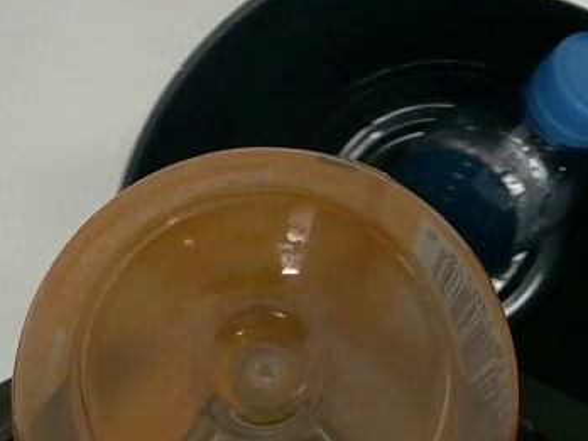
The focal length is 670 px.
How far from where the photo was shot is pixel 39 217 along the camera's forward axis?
0.47m

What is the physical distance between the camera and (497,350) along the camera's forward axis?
87 mm

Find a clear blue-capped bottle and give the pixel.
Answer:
(539, 142)

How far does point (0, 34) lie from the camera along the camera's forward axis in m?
0.46

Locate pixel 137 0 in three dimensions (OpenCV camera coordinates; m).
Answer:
(-0.104, -0.145, 0.440)

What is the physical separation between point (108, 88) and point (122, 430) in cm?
39.6

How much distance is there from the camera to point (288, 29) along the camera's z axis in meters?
0.21

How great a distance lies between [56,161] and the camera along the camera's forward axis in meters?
0.46

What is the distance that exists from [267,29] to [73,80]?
29.3 centimetres

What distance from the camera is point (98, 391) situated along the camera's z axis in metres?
0.09

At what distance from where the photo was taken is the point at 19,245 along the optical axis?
0.47 metres

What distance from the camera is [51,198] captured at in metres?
0.46

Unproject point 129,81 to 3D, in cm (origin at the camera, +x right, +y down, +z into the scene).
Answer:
(-11.0, -9.3, 44.5)
